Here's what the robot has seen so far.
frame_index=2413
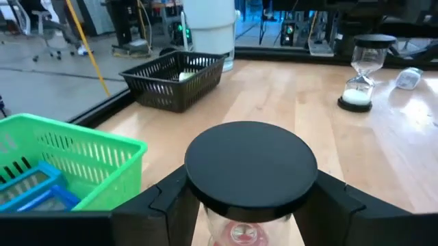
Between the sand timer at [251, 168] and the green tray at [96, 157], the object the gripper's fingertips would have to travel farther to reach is the green tray.
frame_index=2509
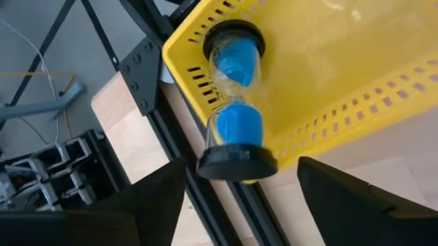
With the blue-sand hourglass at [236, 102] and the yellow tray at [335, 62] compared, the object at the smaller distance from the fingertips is the blue-sand hourglass.
